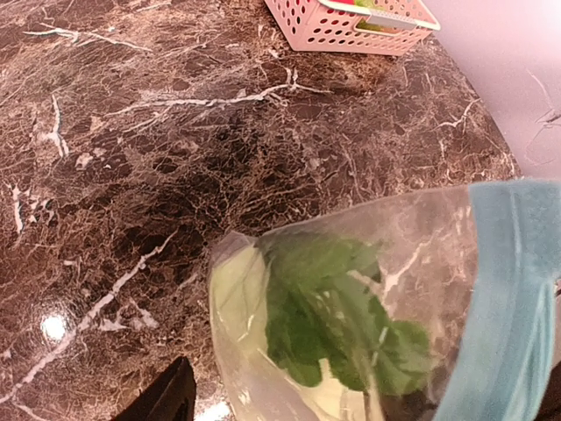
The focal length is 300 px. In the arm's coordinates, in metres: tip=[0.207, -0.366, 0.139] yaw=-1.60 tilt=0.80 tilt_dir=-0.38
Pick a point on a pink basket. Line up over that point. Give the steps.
Pink basket: pixel (314, 25)
Spot straight below the gripper: (221, 337)
Offset right in the image ~ 0.071 m
Offset up in the image ~ 0.289 m
Image right, in the arm's axes = (cos(yaw), sin(yaw)) = (cos(-1.60), sin(-1.60)) = (-0.029, -1.000)
Image up, in the arm's axes = (-sin(yaw), cos(yaw)) = (1.000, -0.029)
Move = offset right * image right + offset up * image up = 0.071 * (-0.029, -1.000) + 0.289 * (1.000, -0.029) = (0.287, -0.079) m
New position = tip + move = (0.207, -0.366) + (0.287, -0.079) = (0.494, -0.445) m
Distance to move = sqrt(0.287**2 + (-0.079)**2) = 0.298 m
Lined up to begin with (within 0.02 m)? 0.298 >= 0.02, so no
